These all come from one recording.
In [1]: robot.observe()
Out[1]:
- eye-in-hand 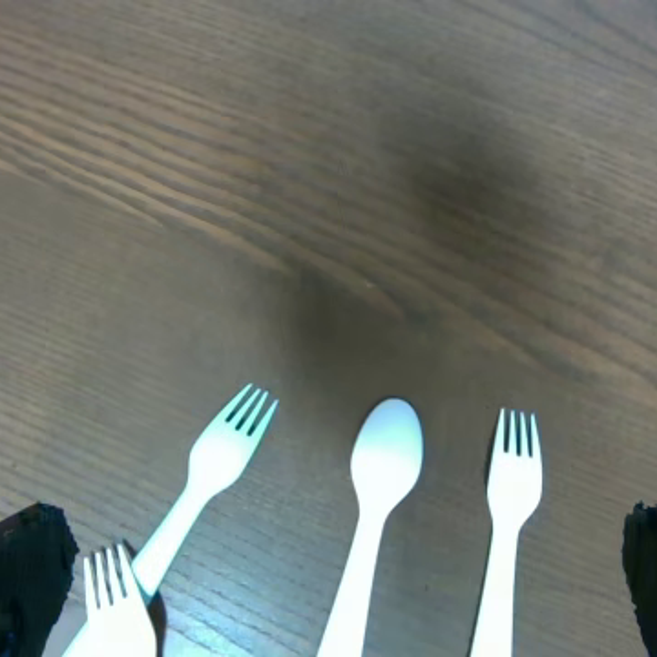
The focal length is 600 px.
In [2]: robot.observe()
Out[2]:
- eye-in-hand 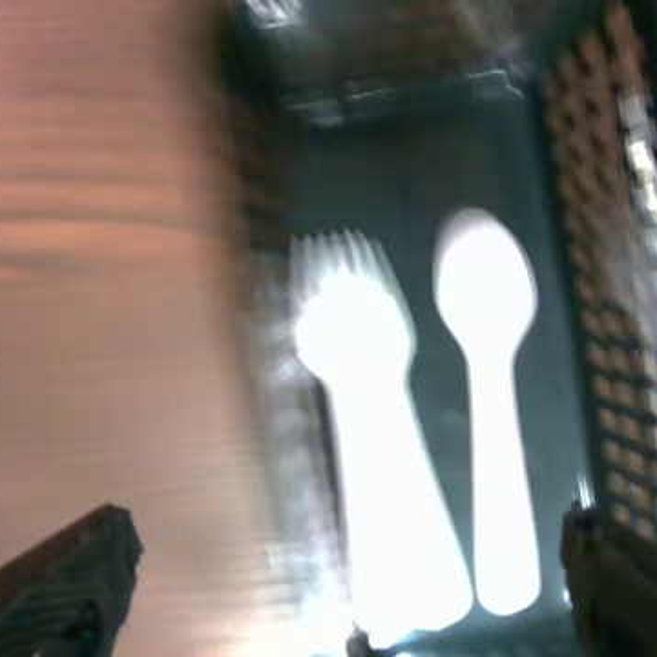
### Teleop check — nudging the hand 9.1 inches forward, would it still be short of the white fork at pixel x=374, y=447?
No.

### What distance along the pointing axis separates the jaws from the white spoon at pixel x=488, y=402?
About 5.3 inches.

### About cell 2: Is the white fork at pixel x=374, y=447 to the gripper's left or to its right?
Right.

